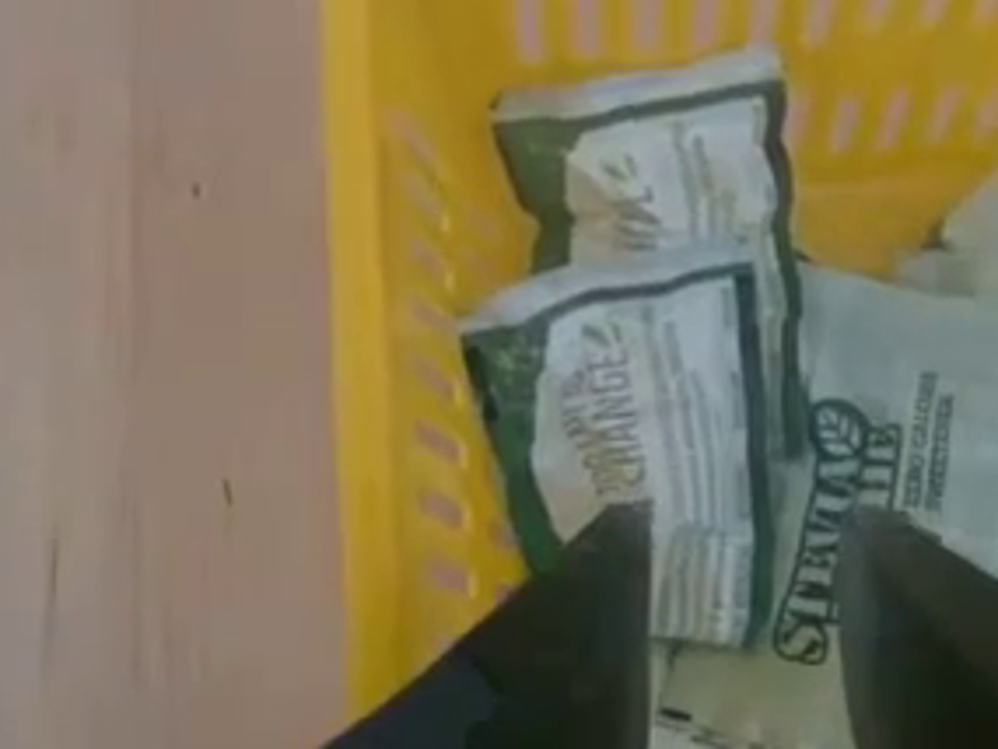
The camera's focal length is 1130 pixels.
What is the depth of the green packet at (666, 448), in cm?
13.7
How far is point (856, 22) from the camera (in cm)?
13.7
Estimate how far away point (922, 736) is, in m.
0.085
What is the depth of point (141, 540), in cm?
15.3
